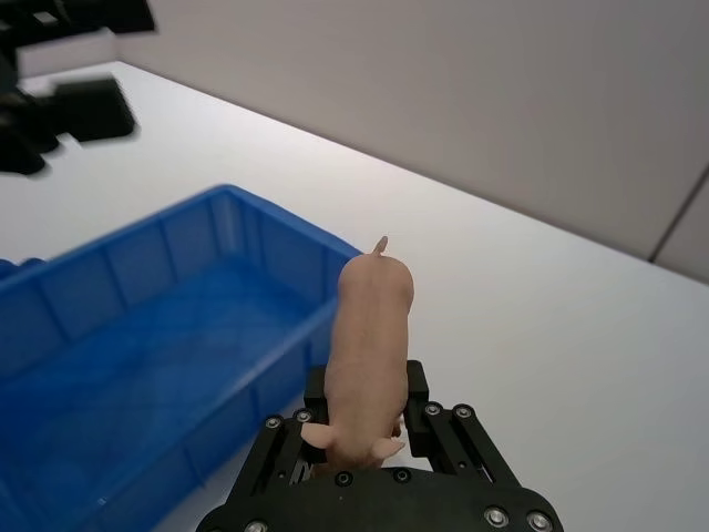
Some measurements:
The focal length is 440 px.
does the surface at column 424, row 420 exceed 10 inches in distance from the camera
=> nope
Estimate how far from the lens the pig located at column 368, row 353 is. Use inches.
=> 6.1 inches
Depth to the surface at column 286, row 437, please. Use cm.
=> 14.0 centimeters
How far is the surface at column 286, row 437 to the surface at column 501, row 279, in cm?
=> 32.2 centimeters
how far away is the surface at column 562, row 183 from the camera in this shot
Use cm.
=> 46.6 centimeters
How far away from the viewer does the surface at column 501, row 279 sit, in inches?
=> 16.3 inches
